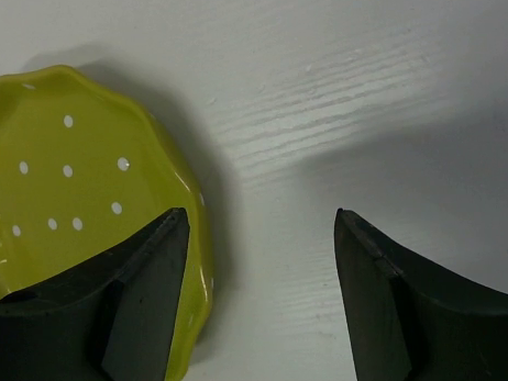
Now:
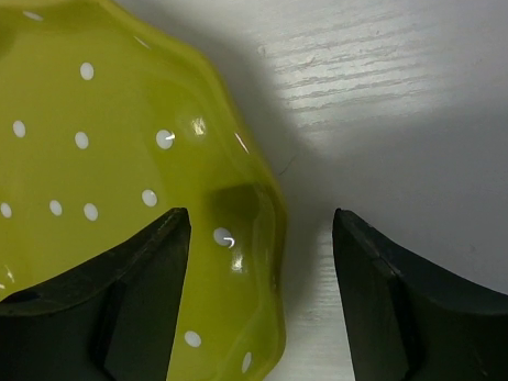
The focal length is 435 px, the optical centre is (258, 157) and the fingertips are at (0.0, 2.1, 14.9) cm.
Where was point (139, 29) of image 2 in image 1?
[97, 90]
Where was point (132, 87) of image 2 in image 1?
[99, 130]
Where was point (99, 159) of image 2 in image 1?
[81, 184]
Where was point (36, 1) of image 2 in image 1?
[29, 76]
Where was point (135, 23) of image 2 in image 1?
[95, 87]
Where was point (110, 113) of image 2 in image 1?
[86, 150]
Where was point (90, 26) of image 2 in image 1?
[69, 91]
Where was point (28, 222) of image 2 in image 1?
[33, 238]
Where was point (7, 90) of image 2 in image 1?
[13, 140]
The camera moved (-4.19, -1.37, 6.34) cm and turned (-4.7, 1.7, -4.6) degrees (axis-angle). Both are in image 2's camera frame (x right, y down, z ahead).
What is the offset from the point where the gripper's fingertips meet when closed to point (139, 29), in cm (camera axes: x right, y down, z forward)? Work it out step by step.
Match in image 1: (97, 90)
Lens distortion: small
Corrected for the turn = (97, 90) rotated by (4.7, -1.7, 4.6) degrees = (87, 38)
Parallax in x = 87 − 139 = -52 px
Pixels from centre = 87 − 258 = -171 px
Depth = (focal length × move right − pixels from centre × move ahead) / parallax = (435 × (-4.19) − (-171) × 6.34) / (-52) = (-1822.65 − (-1084.14)) / (-52) = -738.51 / (-52) = 14.2 cm
Right of the camera = (x − centre x) × depth / focal length = (139 − 258) × 14.2 / 435 = -3.9 cm
Down from the camera = (y − centre y) × depth / focal length = (29 − 157) × 14.2 / 435 = -4.2 cm
From the fingertips = (right, down, depth) − fingertips = (-3.9, -4.2, 14.2) − (0.0, 2.1, 14.9) = (-3.9, -6.3, -0.7) cm
Between the fingers? no
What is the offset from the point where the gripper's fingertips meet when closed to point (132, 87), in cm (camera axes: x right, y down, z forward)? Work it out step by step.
Match in image 1: (99, 130)
Lens distortion: small
Corrected for the turn = (99, 130) rotated by (4.7, -1.7, 4.6) degrees = (87, 80)
Parallax in x = 87 − 132 = -45 px
Pixels from centre = 87 − 258 = -171 px
Depth = (focal length × move right − pixels from centre × move ahead) / parallax = (435 × (-4.19) − (-171) × 6.34) / (-45) = (-1822.65 − (-1084.14)) / (-45) = -738.51 / (-45) = 16.4 cm
Right of the camera = (x − centre x) × depth / focal length = (132 − 258) × 16.4 / 435 = -4.8 cm
Down from the camera = (y − centre y) × depth / focal length = (87 − 157) × 16.4 / 435 = -2.6 cm
From the fingertips = (right, down, depth) − fingertips = (-4.8, -2.6, 16.4) − (0.0, 2.1, 14.9) = (-4.8, -4.7, 1.5) cm
Between the fingers? no
